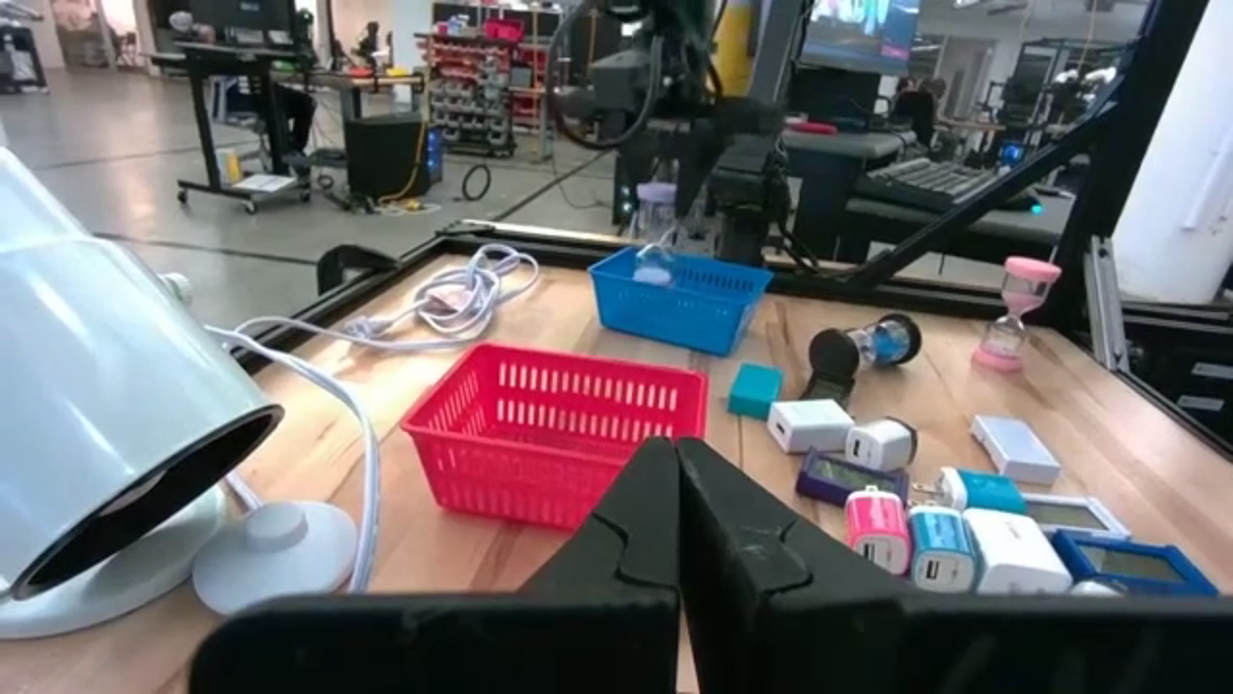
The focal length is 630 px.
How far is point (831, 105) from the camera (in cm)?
121.9
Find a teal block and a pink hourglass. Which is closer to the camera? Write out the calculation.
Teal block: at (760, 378), depth ≈ 48.7 cm
Pink hourglass: at (1033, 272), depth ≈ 55.0 cm
Comparison: 48.7 < 55.0
Answer: teal block
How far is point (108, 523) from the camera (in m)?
0.262
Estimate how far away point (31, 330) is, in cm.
21.0
